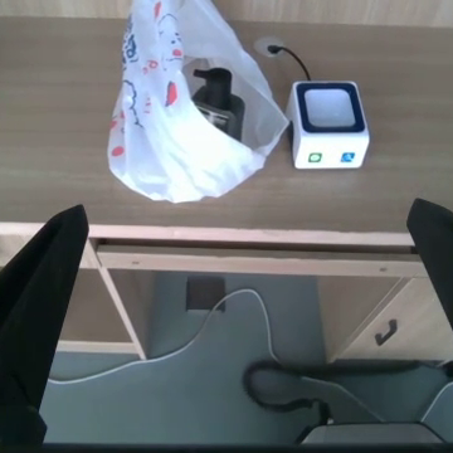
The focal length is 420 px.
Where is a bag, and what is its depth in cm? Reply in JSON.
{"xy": [180, 162], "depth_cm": 48.1}
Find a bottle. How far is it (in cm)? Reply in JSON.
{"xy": [220, 105], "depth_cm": 48.9}
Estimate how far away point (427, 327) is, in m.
0.861
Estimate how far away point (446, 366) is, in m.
1.122
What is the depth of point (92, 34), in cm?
73.9
